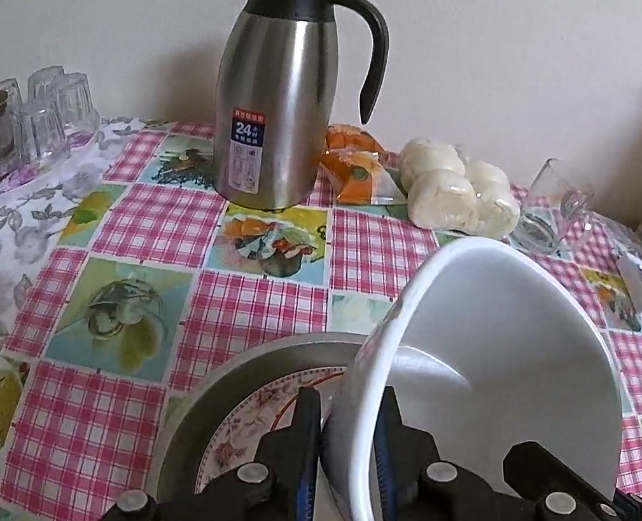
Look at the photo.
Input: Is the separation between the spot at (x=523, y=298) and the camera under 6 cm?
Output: No.
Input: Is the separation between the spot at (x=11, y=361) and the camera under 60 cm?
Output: Yes.
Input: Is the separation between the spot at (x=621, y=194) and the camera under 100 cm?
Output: Yes.
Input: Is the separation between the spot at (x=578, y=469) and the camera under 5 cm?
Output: No.
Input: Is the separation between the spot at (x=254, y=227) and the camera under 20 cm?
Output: No.
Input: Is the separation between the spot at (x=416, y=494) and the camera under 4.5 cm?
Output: No.
